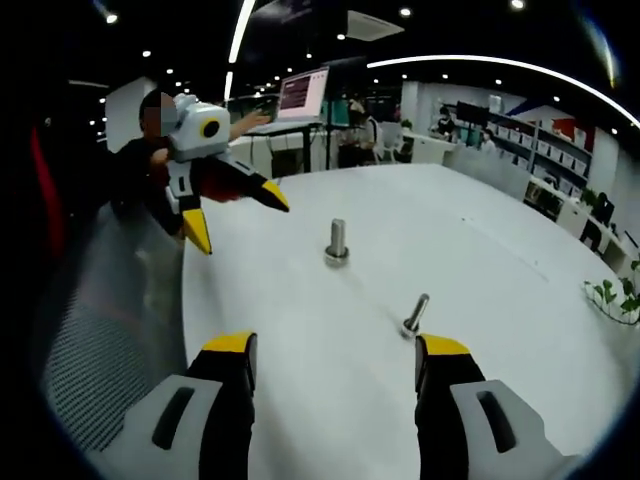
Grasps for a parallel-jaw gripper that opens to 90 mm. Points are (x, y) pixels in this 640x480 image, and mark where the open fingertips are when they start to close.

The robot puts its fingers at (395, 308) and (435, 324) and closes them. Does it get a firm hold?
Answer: Yes

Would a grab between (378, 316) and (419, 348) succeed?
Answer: No

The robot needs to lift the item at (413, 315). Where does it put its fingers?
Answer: [[394, 302], [437, 332]]

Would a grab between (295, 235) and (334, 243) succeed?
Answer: No

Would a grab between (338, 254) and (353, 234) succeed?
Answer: Yes

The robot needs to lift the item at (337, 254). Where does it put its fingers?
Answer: [[318, 236], [358, 245]]

